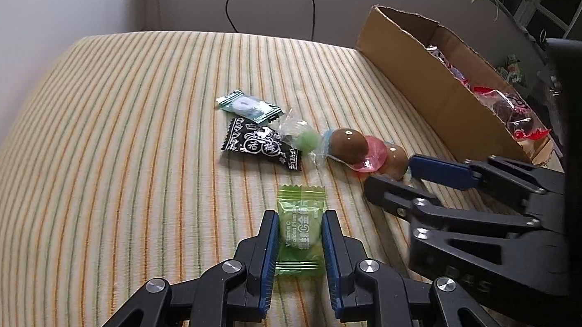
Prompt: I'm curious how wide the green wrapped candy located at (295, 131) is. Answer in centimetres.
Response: 3.2

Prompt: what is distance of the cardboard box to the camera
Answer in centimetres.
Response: 24.0

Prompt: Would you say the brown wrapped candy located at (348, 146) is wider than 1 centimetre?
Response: Yes.

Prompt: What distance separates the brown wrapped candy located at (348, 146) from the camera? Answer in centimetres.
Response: 16.0

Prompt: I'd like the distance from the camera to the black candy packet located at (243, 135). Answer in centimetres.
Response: 15.5

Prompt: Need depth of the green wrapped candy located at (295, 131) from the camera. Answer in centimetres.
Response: 16.8

